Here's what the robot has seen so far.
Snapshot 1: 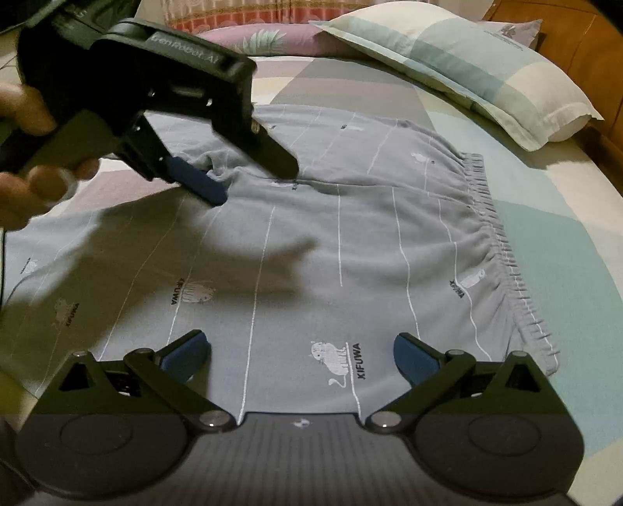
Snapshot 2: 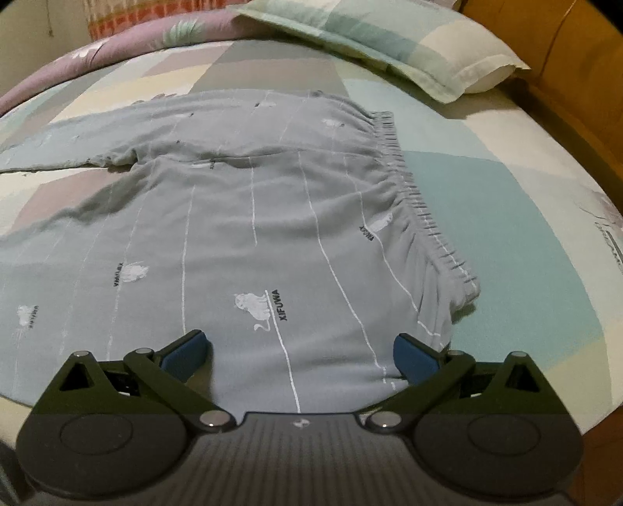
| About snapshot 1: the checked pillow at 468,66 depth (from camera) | 36 cm. |
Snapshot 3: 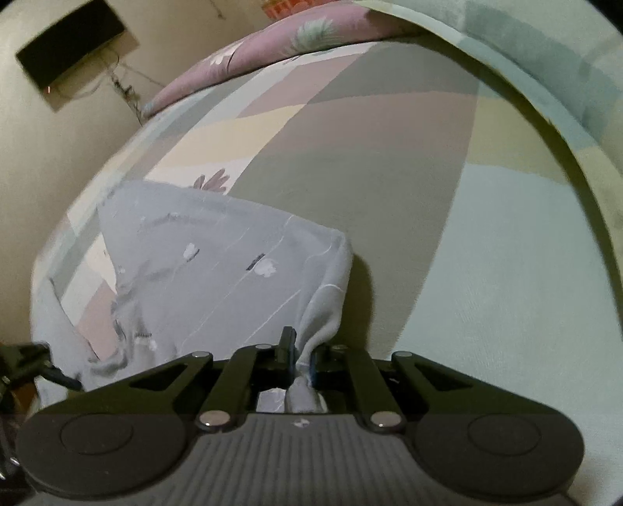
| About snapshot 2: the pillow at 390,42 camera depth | 39 cm. |
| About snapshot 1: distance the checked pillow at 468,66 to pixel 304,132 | 36 cm. |
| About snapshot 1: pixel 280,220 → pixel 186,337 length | 11 cm. |
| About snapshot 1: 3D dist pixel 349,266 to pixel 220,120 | 11 cm. |
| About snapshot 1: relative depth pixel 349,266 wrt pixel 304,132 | -13 cm. |
